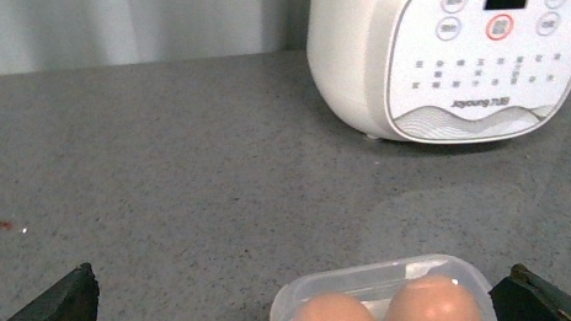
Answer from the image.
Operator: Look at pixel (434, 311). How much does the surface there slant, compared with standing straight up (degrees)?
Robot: 58
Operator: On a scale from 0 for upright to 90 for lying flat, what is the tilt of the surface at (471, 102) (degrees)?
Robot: 2
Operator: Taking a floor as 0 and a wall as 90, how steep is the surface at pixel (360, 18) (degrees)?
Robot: 84
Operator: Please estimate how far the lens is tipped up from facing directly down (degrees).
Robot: 59
